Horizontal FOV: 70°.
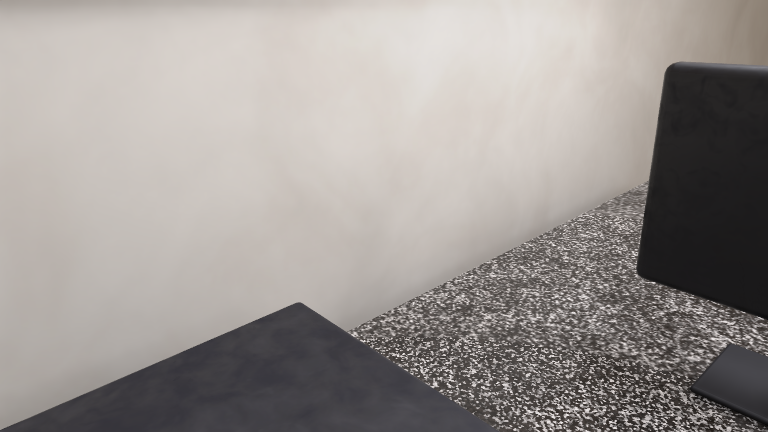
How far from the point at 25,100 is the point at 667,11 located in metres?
2.139

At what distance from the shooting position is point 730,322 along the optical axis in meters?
1.083

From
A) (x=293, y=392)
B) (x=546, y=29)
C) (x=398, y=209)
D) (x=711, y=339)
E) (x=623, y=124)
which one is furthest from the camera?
(x=623, y=124)

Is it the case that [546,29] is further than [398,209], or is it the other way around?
[546,29]

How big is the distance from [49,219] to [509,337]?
826 mm

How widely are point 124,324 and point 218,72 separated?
1.580 feet

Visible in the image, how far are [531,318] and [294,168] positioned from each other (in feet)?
1.894

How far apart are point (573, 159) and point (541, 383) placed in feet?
3.742

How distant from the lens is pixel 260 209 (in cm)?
111.1

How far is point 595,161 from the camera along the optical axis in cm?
200.3

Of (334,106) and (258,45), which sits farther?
(334,106)

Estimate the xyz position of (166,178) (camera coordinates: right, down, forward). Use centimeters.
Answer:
(-38.3, -6.6, 96.8)

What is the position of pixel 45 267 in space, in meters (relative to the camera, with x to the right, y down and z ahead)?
(-0.539, 0.082, 0.874)

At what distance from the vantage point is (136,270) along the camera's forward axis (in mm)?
973

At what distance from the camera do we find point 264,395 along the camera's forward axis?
0.572 metres

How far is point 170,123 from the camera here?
94.8 cm

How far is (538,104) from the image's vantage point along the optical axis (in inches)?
65.79

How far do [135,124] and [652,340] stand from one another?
100.5 centimetres

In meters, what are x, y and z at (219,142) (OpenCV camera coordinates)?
(-0.305, -0.136, 1.017)

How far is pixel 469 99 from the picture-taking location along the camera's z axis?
4.768ft

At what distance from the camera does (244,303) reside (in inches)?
44.99

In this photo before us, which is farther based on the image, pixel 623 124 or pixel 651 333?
pixel 623 124

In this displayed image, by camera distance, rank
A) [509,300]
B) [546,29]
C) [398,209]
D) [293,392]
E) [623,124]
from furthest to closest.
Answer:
1. [623,124]
2. [546,29]
3. [398,209]
4. [509,300]
5. [293,392]
